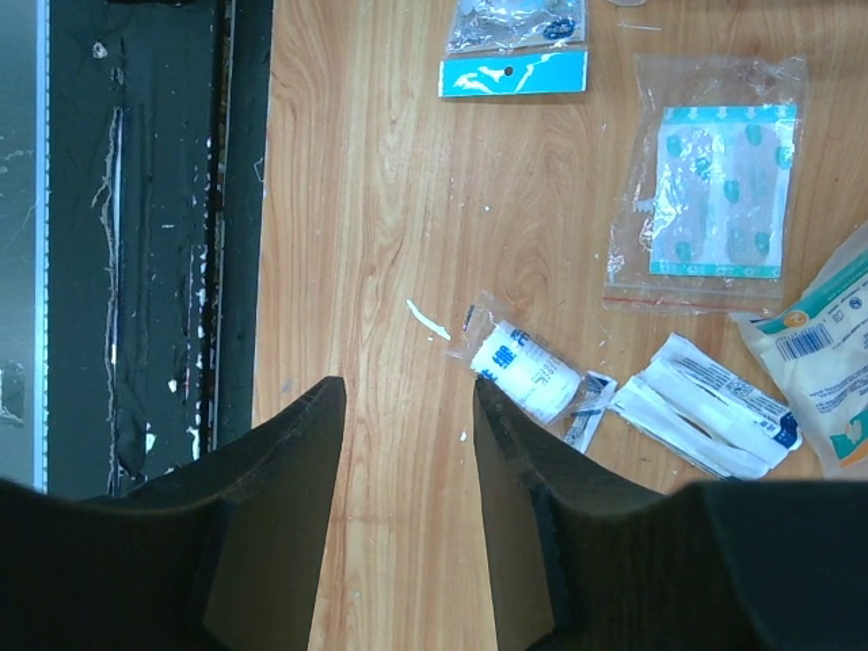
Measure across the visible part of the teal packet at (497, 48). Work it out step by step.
Real size ~ 7.5 cm
Opposite edges: (446, 48), (586, 48)
Size in the image = 586 - 446 = 140 px
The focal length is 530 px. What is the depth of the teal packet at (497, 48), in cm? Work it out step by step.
Depth = focal length * real size / size in the image = 530 * 7.5 / 140 = 28.4 cm
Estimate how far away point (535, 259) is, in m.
0.299
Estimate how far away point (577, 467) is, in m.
0.085
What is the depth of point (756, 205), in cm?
27.3
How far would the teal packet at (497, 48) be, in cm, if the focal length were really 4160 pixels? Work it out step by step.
Depth = focal length * real size / size in the image = 4160 * 7.5 / 140 = 222.9 cm
